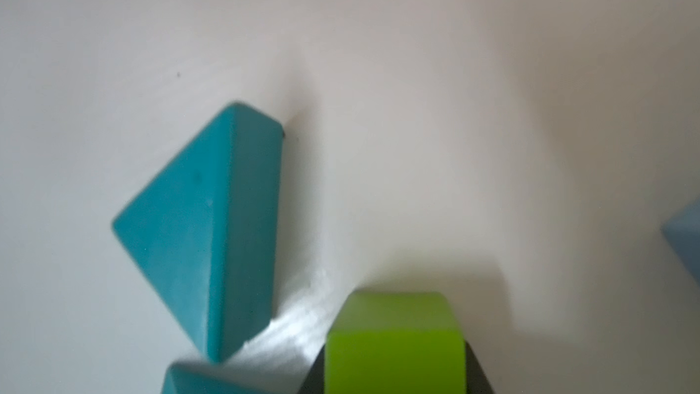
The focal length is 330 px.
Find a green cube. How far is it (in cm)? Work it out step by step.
Position in the image: (394, 376)
Edge pixels: (324, 384), (465, 384)
Apparent size = 465 − 324 = 141 px
Physical size ≈ 3.1 cm
Depth = focal length × physical size / apparent size = 330 × 3.1 / 141 = 7.3 cm
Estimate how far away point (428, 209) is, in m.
0.100
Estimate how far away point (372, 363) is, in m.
0.073
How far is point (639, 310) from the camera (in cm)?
9.7
